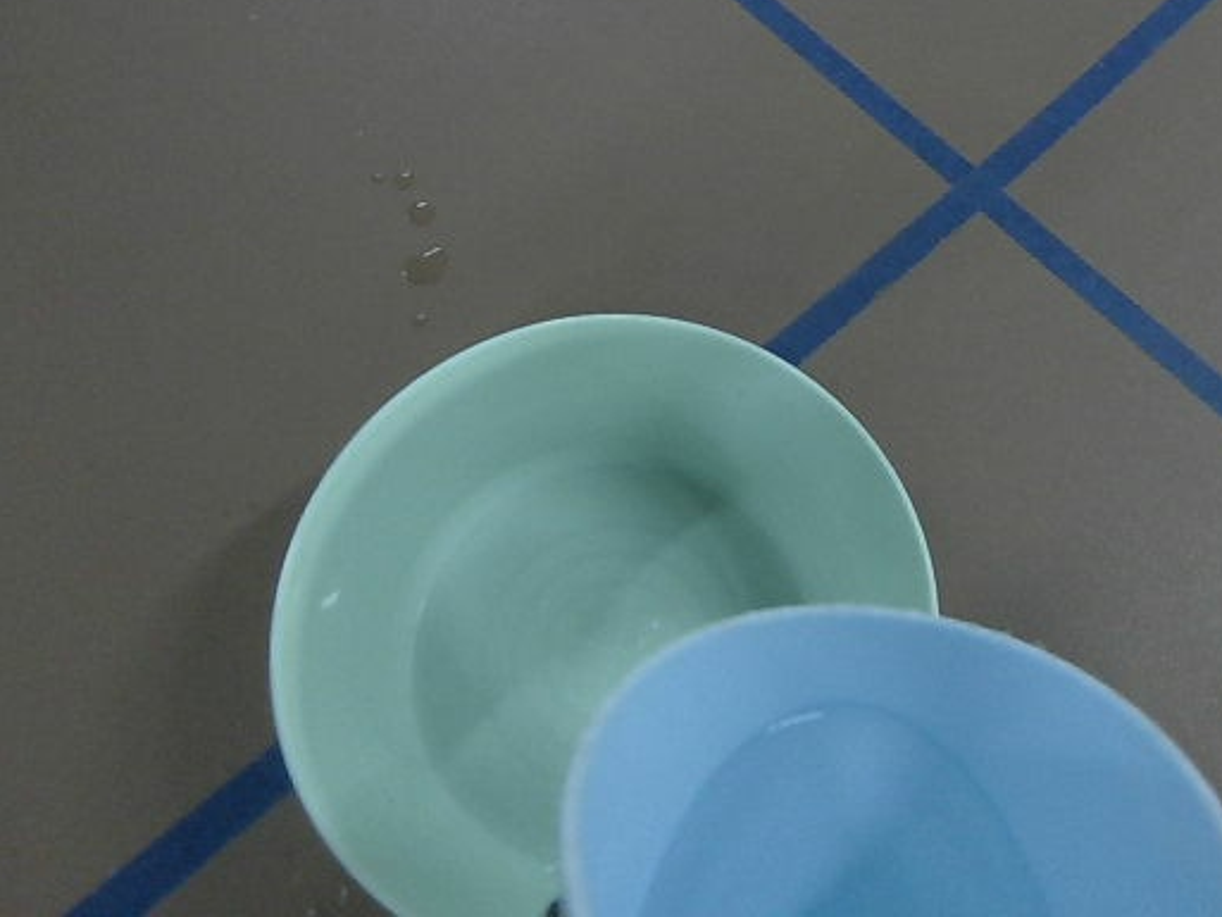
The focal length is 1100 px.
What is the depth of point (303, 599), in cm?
20.1
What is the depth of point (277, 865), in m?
0.214
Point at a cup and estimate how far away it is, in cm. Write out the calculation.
Pixel: (811, 760)
Edges: (577, 762), (1187, 762)
Apparent size = 1187 - 577 = 610 px
Actual size: about 8.3 cm
Distance = focal length * actual size / apparent size = 1100 * 8.3 / 610 = 15.0 cm
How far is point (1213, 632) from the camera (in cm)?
25.8
